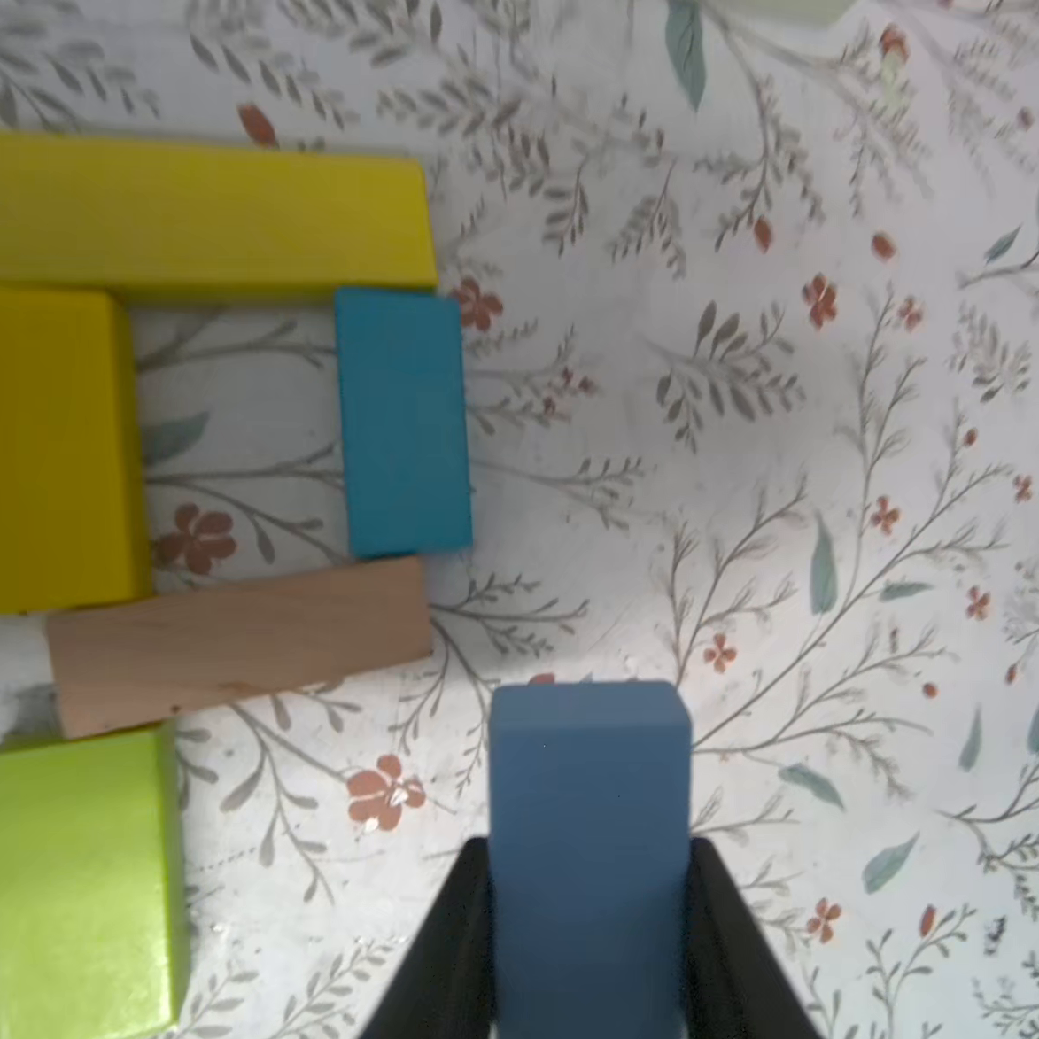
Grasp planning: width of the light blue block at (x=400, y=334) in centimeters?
2.9 cm.
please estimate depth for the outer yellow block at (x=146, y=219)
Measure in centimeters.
12.6 cm.
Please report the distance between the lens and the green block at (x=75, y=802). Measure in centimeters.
12.1 cm.
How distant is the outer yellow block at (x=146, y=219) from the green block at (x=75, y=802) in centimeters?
11.5 cm.
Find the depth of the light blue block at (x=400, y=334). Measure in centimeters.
14.5 cm.
